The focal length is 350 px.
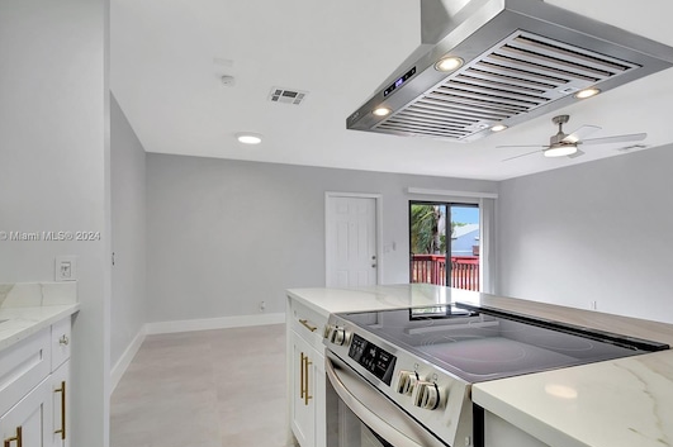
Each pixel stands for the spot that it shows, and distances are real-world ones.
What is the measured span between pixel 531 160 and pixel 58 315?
5.50m

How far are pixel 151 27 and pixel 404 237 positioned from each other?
4748 mm

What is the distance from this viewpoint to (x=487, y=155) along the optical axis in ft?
15.6

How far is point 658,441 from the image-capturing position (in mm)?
460

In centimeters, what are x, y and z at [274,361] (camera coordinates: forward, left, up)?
(347, 61, -137)

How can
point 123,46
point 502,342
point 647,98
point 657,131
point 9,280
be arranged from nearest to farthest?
1. point 502,342
2. point 9,280
3. point 123,46
4. point 647,98
5. point 657,131

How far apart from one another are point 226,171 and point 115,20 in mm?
3118

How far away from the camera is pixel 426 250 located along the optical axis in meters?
6.72

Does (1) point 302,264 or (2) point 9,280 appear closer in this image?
(2) point 9,280

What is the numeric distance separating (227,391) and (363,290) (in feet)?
5.26

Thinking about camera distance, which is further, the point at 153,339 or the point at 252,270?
the point at 252,270

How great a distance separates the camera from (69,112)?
166 cm

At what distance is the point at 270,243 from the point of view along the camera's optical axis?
5.21m

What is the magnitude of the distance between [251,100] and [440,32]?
6.95ft

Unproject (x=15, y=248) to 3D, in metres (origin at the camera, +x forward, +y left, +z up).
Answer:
(1.57, 1.39, -0.11)

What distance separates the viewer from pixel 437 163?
5363 millimetres

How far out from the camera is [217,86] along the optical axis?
275 centimetres

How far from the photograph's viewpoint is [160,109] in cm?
322

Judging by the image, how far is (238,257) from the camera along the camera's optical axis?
504 cm

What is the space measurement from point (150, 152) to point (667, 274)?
6610 millimetres

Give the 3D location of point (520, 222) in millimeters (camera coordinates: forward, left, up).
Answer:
(6293, -3298, 16)

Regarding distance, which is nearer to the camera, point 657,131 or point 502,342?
point 502,342

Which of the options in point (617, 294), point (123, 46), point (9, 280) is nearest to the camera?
point (9, 280)
